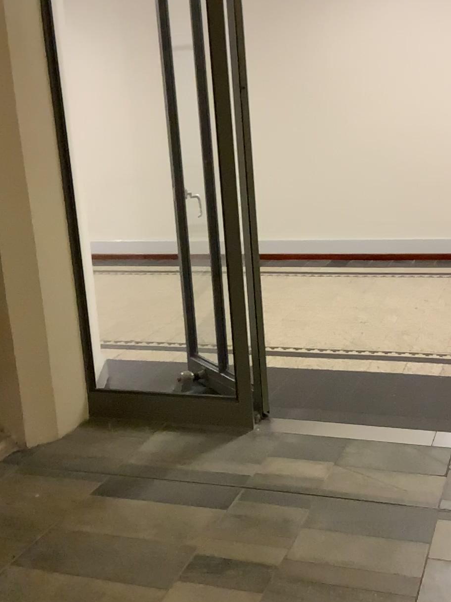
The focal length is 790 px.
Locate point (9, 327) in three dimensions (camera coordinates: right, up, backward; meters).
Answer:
(-0.97, -0.11, -3.63)

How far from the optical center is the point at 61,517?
121 inches

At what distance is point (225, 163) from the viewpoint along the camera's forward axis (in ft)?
11.3

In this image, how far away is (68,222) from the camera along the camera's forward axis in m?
3.82

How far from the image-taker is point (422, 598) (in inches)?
93.3

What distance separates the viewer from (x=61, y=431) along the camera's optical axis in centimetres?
384

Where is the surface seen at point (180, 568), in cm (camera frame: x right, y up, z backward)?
(-15, -88, -266)

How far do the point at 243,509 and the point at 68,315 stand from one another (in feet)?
4.52

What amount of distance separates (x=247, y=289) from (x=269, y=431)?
67 cm

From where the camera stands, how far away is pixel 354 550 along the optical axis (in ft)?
8.70

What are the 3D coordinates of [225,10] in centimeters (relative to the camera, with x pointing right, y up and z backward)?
(0, 125, -336)

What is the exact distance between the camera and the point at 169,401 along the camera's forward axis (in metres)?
3.98

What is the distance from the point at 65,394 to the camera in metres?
3.86

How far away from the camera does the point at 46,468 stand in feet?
11.5
